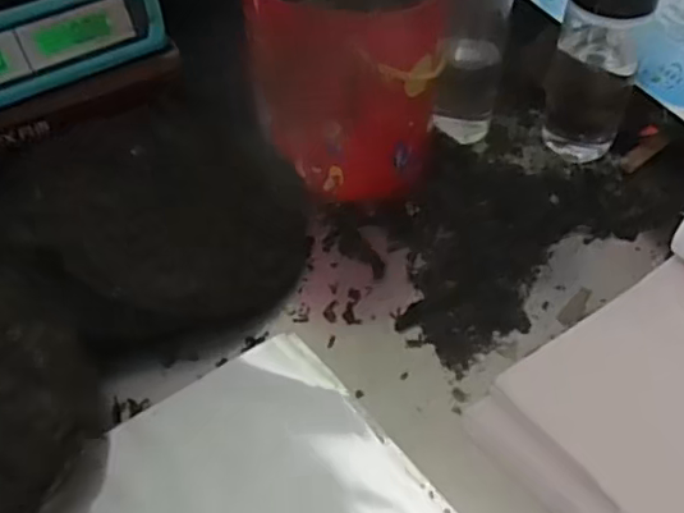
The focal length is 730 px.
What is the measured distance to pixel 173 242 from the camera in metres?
0.58

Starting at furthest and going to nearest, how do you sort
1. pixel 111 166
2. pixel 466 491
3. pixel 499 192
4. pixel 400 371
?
pixel 499 192
pixel 111 166
pixel 400 371
pixel 466 491

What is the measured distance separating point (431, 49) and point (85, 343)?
339mm

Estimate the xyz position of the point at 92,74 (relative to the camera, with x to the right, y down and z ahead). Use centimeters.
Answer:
(-21.3, -15.5, 67.1)

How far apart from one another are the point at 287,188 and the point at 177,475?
0.27 meters

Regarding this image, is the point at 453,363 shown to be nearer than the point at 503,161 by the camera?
Yes

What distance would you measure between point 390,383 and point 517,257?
172 mm

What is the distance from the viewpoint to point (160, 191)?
0.60 m

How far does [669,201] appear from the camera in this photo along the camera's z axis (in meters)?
0.67

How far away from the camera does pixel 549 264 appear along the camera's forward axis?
61.7 cm

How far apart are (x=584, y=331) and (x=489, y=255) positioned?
0.11 m

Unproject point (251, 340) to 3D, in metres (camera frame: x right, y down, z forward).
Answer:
(-0.069, 0.065, 0.566)

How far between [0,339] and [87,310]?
0.185ft

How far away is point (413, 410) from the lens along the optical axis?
1.710 feet

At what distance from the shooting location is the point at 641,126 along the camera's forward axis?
28.09 inches

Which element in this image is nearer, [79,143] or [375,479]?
[375,479]

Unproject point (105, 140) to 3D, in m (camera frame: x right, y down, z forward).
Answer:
(-0.192, -0.094, 0.632)

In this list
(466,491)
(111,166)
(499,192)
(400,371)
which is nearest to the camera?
(466,491)

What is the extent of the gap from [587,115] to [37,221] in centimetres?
53.7

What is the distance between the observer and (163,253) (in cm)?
57.1

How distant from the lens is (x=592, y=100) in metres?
0.76

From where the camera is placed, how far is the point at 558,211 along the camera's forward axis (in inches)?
26.07

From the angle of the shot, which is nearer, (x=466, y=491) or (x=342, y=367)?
(x=466, y=491)
